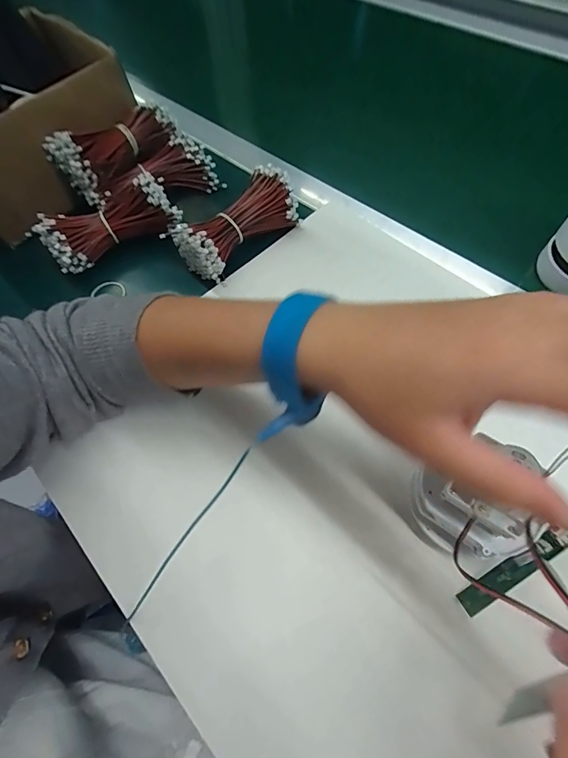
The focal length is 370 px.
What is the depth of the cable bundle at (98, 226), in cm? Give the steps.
Opposite edges: (47, 250), (166, 194)
True size ≈ 13.2 cm
Size in the image = √((166 - 47)² + (250 - 194)²) = 132 px
Depth = focal length × true size / size in the image = 370 × 13.2 / 132 = 37.0 cm
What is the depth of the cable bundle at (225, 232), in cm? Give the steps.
Opposite edges: (185, 263), (291, 190)
True size ≈ 12.6 cm
Size in the image = √((291 - 185)² + (263 - 190)²) = 129 px
Depth = focal length × true size / size in the image = 370 × 12.6 / 129 = 36.1 cm
